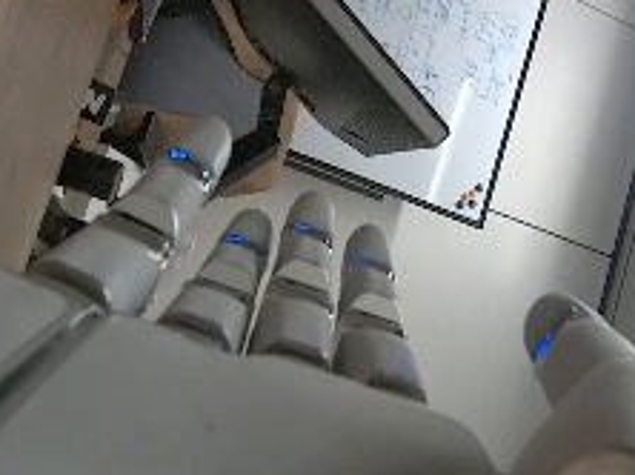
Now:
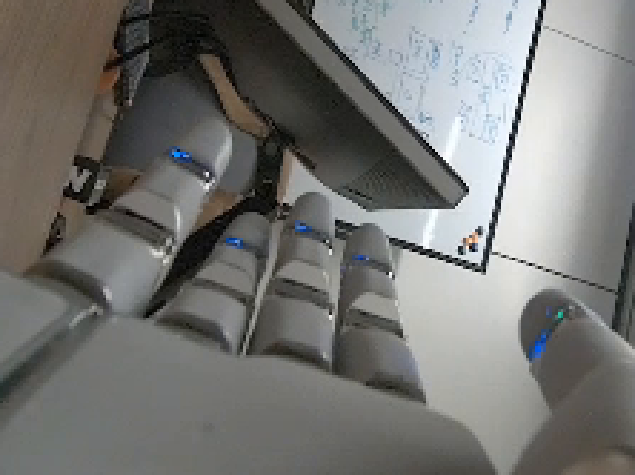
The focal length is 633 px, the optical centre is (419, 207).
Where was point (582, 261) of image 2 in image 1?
[578, 223]
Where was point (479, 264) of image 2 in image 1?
[476, 220]
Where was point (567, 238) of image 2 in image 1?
[565, 200]
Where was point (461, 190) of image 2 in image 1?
[443, 131]
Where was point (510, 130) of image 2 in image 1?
[515, 90]
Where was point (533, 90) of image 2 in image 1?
[540, 52]
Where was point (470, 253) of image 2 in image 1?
[468, 208]
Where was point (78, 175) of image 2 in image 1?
[95, 99]
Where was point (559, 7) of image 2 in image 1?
out of view
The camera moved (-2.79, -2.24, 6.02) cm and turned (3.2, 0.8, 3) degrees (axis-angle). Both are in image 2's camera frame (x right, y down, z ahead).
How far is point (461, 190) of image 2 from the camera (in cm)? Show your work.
Same point in image 1: (443, 131)
Lens distortion: small
Corrected for the turn = (443, 131) rotated by (-3.2, -0.8, -3) degrees = (431, 166)
Disparity in x = 431 - 461 = -30 px
Pixels from centre = 431 - 419 = 12 px
Depth = (focal length · move right - pixels from centre · move ahead) / disparity = (633 · (-2.79) - 12 · 6.02) / (-30) = (-1766.07 - 72.24) / (-30) = -1838.31 / (-30) = 61.3 cm
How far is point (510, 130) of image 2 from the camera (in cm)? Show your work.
Same point in image 1: (515, 90)
Lens distortion: small, but non-square pixels can throw off triangulation
Depth ≈ 224.9 cm
